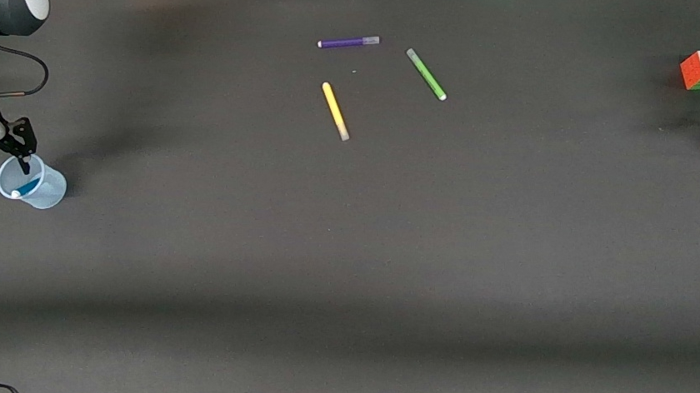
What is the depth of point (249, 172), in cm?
109.1
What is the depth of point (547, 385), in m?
0.933
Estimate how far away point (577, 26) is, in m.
1.171
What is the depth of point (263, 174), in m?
1.085
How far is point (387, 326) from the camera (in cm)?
97.8
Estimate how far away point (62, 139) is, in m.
1.128
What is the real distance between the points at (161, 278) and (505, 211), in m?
0.665
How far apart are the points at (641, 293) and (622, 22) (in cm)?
56.7
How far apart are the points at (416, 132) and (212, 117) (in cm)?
42.3
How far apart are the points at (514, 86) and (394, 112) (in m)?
0.256
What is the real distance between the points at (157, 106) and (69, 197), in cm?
24.9
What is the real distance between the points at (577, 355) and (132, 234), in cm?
83.8
